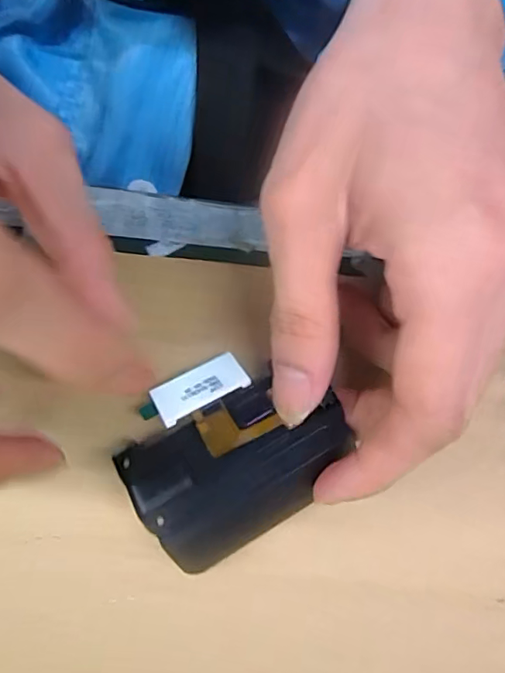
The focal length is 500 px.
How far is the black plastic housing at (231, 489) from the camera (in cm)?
16.1
